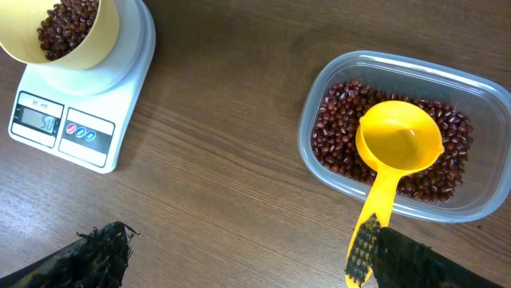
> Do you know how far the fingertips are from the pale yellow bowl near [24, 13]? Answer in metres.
0.361
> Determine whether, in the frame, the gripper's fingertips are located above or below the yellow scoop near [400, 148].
Below
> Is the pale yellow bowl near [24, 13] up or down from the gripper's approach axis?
up
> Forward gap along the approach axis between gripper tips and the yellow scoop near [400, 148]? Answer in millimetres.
137
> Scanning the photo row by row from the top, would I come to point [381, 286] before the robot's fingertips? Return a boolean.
False
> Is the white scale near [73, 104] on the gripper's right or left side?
left
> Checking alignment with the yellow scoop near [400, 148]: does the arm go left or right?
right
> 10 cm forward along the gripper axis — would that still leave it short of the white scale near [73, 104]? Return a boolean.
True
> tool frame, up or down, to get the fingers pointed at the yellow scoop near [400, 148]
down
